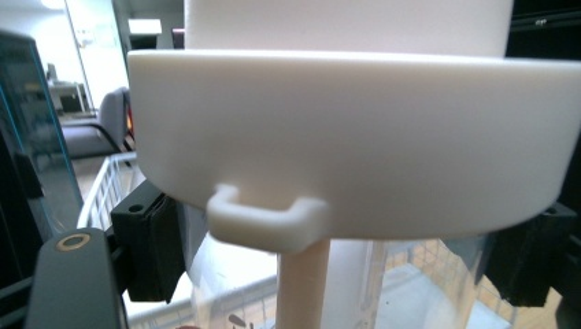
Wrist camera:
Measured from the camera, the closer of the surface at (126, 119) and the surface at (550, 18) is the surface at (550, 18).
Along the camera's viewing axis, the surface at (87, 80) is 4.26 metres out.
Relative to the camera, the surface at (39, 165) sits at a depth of 1.29 metres.
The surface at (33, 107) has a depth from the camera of 1.35 metres.
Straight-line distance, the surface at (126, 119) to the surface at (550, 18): 3.78 metres.
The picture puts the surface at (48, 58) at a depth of 3.96 metres.
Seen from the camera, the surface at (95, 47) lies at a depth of 4.24 metres.
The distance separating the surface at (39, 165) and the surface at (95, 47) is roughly 3.81 metres.
